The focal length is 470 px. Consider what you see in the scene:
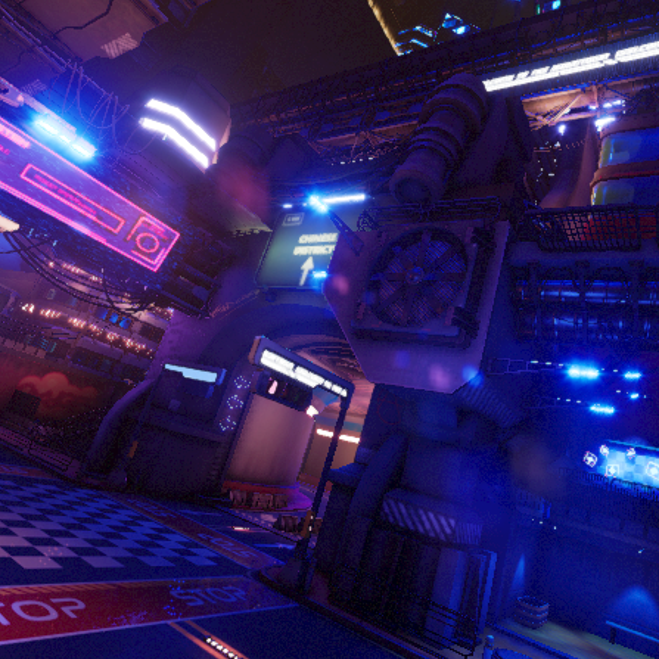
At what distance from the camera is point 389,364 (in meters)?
16.0

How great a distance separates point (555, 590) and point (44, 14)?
2872 centimetres

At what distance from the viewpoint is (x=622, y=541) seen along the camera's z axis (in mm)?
20818

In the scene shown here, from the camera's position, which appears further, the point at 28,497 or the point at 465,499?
the point at 28,497

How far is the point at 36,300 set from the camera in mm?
47816

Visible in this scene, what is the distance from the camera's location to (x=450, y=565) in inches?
565

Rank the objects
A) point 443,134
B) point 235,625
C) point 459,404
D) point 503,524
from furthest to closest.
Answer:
point 443,134, point 503,524, point 459,404, point 235,625

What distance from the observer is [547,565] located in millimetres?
22369

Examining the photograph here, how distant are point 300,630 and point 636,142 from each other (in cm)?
4143

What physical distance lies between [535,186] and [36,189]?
164 ft

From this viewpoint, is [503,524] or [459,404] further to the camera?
[503,524]

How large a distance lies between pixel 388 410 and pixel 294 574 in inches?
303

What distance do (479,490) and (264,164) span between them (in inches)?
1058

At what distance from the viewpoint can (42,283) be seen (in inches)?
1919

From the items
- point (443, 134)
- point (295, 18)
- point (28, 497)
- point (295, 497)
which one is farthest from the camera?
point (295, 18)

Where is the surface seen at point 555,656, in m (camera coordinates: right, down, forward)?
(7.93, 11.47, 15.84)

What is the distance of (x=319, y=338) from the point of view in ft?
101

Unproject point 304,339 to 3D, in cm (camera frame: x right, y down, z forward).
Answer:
(-151, 68, 3164)

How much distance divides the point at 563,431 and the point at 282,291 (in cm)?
1793

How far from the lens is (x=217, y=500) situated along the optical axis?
98.9 feet

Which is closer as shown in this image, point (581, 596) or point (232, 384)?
point (581, 596)

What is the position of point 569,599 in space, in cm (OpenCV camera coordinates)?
(1143, 1281, 2134)

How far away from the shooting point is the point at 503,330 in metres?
15.6
